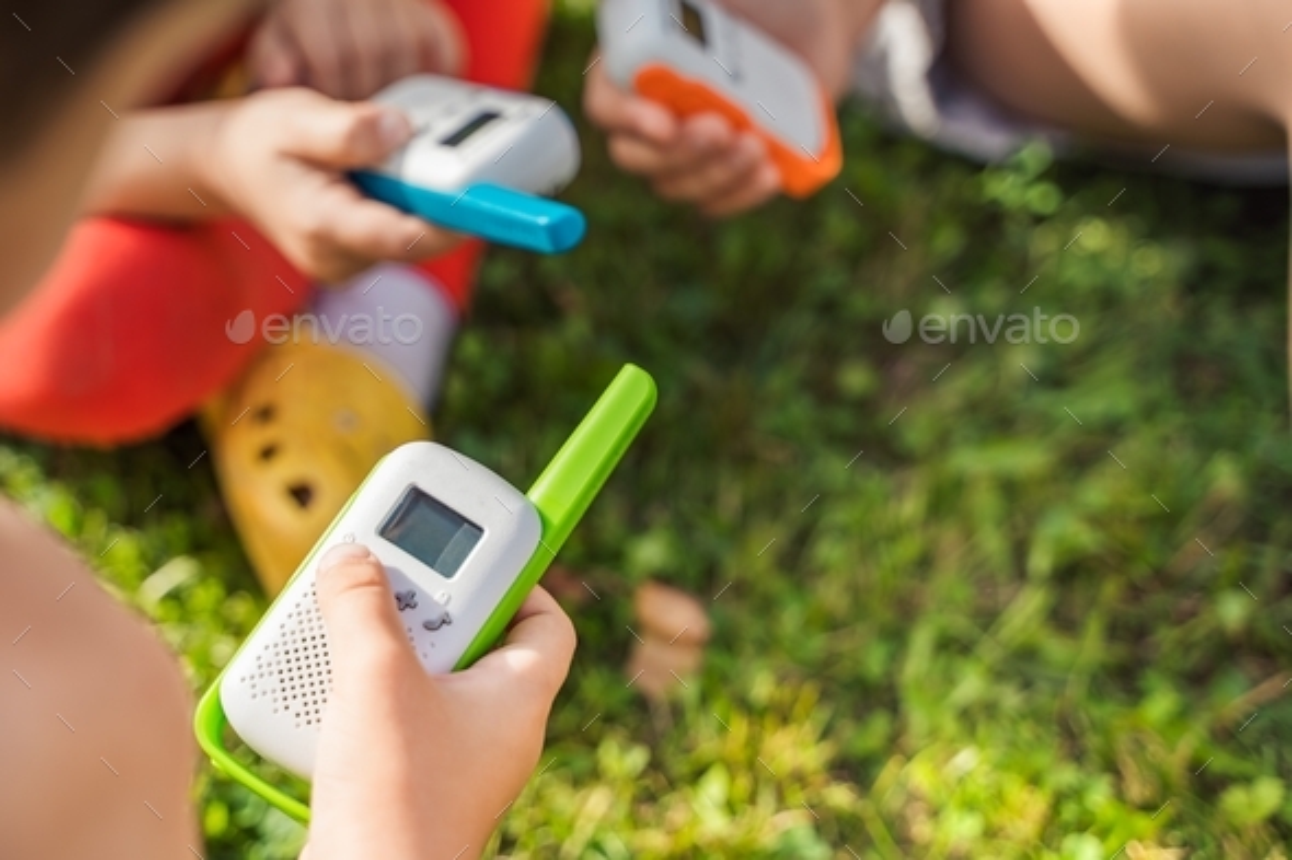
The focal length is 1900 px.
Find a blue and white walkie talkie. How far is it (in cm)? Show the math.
Position in the image: (482, 163)
Edges: (373, 99), (585, 222)
Size in pixels = √((585 - 373)² + (222 - 99)²) = 245 px
Physical size ≈ 8.6 cm
Distance from the camera = focal length · physical size / size in pixels = 1900 · 8.6 / 245 = 66.7 cm
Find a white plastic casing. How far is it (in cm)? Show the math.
Position in the image: (460, 600)
Edges: (237, 731), (504, 482)
Size in pixels = √((504 - 237)² + (731 - 482)²) = 365 px
Physical size ≈ 10.5 cm
Distance from the camera = focal length · physical size / size in pixels = 1900 · 10.5 / 365 = 54.7 cm
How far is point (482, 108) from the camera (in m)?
0.69
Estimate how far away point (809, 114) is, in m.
0.77
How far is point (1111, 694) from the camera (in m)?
0.71
